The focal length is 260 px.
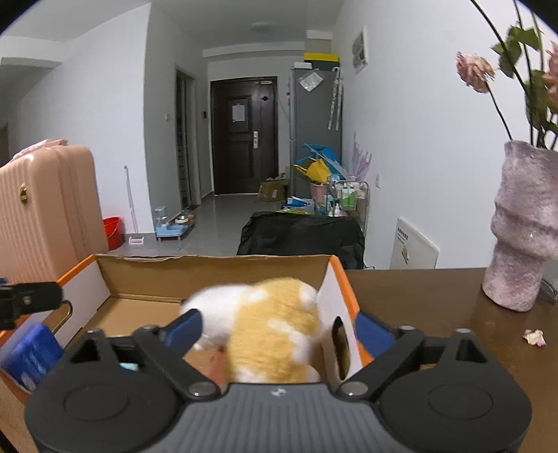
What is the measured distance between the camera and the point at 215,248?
2.461 metres

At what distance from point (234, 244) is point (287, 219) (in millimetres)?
1569

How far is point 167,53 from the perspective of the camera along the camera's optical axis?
2169 mm

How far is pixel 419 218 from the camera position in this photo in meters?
1.012

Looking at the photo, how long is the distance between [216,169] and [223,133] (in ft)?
2.199

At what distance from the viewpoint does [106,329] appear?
0.260 meters

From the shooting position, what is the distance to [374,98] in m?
1.435

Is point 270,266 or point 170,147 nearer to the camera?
point 270,266

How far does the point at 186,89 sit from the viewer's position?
10.257 feet

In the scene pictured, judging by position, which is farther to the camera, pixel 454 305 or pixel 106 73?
pixel 106 73

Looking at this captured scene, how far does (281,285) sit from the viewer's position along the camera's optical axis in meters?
0.186

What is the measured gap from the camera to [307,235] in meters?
1.033

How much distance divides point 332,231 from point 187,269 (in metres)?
0.780

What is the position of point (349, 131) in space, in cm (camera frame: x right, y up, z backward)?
(64.7, 112.7, -218.6)

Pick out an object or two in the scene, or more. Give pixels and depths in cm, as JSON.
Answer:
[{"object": "plush toy", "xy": [268, 330], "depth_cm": 15.2}]

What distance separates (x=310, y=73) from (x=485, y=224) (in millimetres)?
2449

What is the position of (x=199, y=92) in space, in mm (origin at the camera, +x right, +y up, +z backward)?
(-1279, 2523, -3426)

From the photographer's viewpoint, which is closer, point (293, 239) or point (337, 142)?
point (293, 239)
